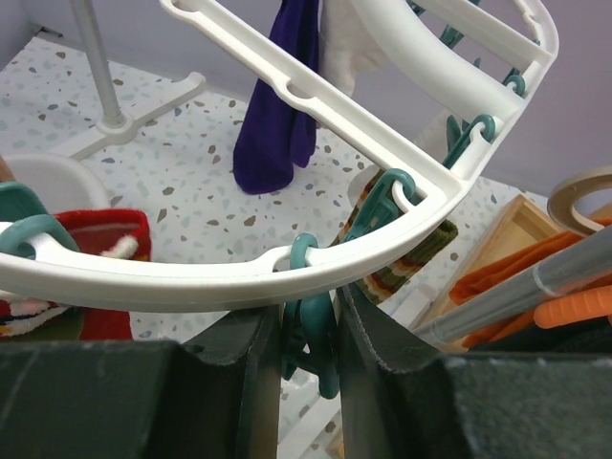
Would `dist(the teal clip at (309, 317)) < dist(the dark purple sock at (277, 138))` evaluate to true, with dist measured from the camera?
Yes
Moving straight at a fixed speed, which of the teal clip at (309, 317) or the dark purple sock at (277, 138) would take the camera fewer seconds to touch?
The teal clip
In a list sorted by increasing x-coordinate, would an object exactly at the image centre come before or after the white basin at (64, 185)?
After
